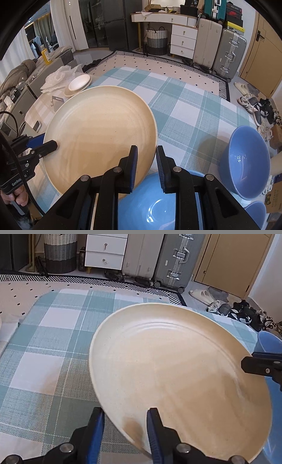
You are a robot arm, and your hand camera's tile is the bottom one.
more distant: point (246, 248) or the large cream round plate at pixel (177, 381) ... point (246, 248)
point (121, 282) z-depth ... 198.7 centimetres
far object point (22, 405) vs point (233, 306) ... point (233, 306)
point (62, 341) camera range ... 37.8 centimetres
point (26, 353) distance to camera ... 32.9 centimetres
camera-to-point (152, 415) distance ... 11.2 centimetres
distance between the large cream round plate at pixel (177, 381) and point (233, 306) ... 246.6 centimetres
